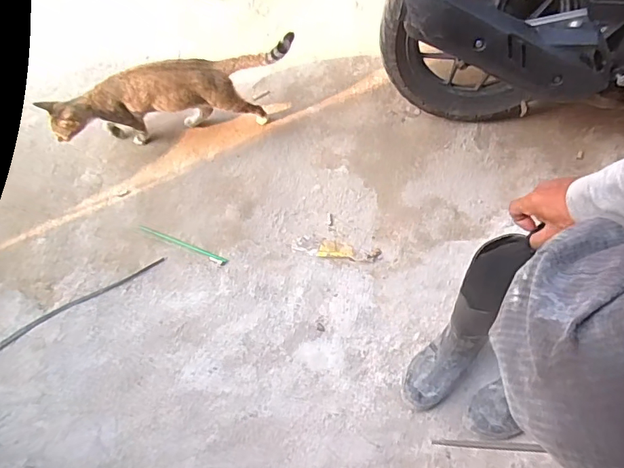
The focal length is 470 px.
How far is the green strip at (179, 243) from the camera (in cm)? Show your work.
Opposite edges: (140, 226), (226, 263)
Real span ~ 24.5 cm
Span in pixels = sqrt((226 - 140)**2 + (263 - 226)**2) = 94 px
Distance from the camera = focal length * real span / span in pixels = 470 * 24.5 / 94 = 122.5 cm
